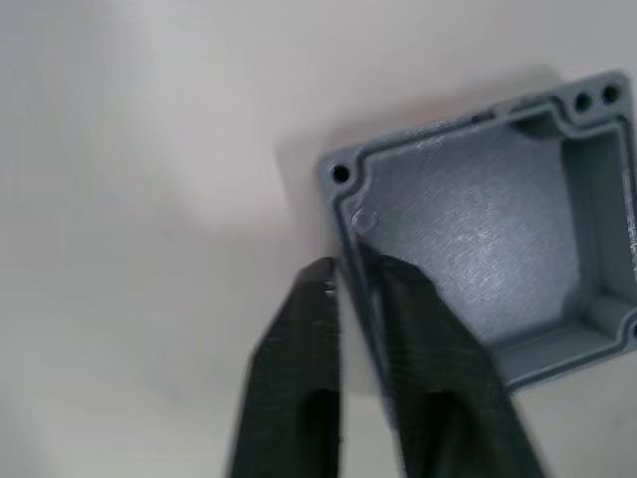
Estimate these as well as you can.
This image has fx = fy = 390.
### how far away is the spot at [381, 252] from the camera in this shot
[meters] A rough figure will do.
~0.10 meters

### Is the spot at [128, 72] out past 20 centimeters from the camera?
no

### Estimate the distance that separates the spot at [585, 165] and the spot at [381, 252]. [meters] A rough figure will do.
~0.05 meters

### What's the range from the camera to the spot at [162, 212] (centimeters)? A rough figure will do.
~9 centimeters

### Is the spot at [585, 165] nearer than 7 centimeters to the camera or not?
no

